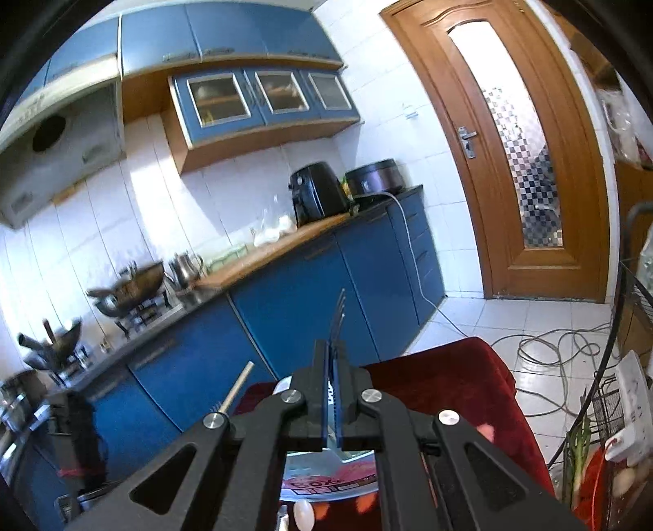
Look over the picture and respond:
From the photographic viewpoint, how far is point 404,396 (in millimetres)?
391

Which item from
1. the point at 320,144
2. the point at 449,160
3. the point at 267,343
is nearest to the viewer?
the point at 267,343

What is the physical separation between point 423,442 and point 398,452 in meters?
0.013

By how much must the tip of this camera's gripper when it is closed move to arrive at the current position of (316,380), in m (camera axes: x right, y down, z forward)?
(-0.005, 0.001, -0.038)

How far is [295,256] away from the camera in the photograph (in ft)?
2.799

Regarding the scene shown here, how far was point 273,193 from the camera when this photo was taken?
1.339 metres

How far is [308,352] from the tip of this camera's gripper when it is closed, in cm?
79.5

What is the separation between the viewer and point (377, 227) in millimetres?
1129

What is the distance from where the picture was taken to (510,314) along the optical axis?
1157mm

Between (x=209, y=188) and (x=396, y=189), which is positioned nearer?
(x=209, y=188)

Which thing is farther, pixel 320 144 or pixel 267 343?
pixel 320 144

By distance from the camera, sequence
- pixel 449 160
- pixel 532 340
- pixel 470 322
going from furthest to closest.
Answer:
pixel 470 322 > pixel 449 160 > pixel 532 340

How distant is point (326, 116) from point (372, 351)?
1274 mm

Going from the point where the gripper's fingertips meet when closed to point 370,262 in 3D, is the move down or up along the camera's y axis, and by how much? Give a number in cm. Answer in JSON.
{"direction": "up", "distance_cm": 12.7}

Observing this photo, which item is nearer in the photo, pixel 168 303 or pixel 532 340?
pixel 168 303

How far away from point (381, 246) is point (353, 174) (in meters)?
0.501

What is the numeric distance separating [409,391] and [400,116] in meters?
1.458

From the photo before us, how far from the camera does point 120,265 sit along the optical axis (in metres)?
0.842

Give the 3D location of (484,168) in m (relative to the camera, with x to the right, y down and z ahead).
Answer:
(0.838, -0.609, 1.039)

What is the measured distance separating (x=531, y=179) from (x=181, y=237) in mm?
1779

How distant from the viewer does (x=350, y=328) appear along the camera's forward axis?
3.361 feet

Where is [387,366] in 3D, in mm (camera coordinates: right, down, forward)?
(124, 170, 483)

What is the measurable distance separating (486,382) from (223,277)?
0.735 m

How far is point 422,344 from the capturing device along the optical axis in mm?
1306

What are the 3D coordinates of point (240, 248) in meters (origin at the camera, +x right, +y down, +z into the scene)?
(-0.415, -0.167, 1.135)

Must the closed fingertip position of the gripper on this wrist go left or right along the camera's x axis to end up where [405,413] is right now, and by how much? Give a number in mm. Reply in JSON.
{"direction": "right", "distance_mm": 24}

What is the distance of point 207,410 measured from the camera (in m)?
0.644
